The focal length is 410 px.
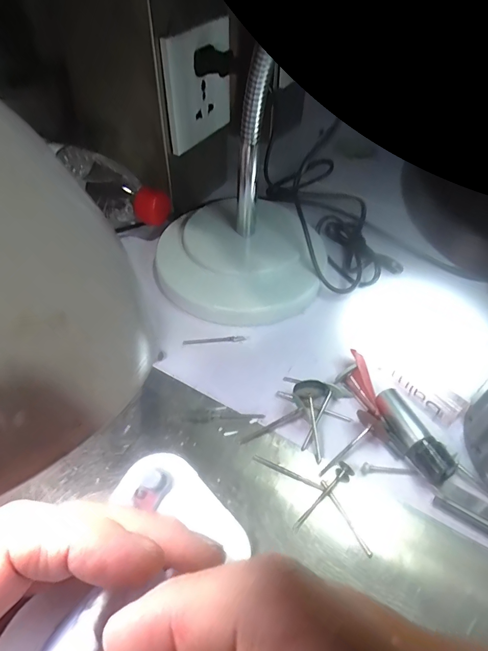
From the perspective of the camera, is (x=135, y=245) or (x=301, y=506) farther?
(x=135, y=245)

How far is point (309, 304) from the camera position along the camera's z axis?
32.8 centimetres

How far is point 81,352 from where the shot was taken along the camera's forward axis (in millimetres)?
81

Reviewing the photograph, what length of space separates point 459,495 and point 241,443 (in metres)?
0.142

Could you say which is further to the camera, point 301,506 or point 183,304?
point 183,304

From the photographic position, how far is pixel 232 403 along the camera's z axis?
271mm

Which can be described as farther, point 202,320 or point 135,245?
point 135,245

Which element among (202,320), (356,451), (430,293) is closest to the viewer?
(356,451)

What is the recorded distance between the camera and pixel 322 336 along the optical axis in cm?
31.1

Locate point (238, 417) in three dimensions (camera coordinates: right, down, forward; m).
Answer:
(-0.004, 0.059, 0.263)

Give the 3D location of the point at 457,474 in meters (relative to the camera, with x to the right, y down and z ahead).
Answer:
(0.128, 0.089, 0.244)

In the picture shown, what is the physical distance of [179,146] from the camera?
354 mm

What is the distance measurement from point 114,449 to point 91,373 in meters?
0.182

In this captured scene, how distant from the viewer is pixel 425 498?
0.234m

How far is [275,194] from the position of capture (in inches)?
16.06

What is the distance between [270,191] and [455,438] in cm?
27.6

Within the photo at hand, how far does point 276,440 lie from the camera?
25.3 cm

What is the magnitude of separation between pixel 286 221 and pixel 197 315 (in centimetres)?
12.4

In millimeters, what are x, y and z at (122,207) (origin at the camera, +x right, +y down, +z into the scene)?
(-120, -117, 404)

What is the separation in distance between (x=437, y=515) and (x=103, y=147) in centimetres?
42.6

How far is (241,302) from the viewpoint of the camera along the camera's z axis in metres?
0.321

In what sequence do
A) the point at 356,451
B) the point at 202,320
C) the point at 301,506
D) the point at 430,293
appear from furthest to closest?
1. the point at 430,293
2. the point at 202,320
3. the point at 356,451
4. the point at 301,506
